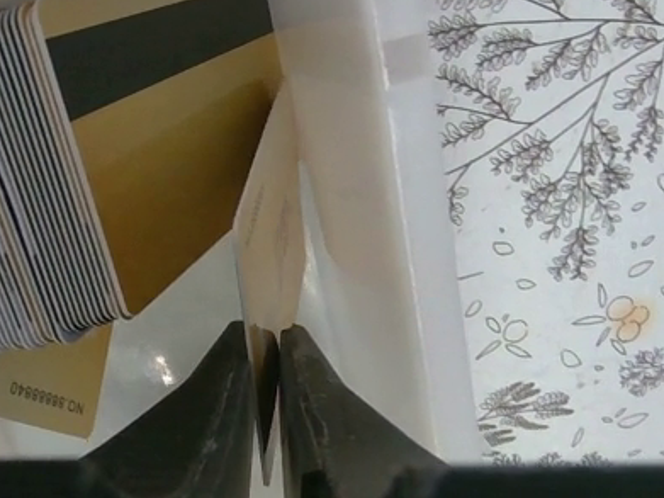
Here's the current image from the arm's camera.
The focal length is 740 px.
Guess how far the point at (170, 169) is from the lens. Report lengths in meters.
0.136
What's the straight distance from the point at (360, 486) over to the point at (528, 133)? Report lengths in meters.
0.163
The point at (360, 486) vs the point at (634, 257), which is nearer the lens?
point at (360, 486)
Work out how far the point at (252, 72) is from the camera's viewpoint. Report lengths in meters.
0.169
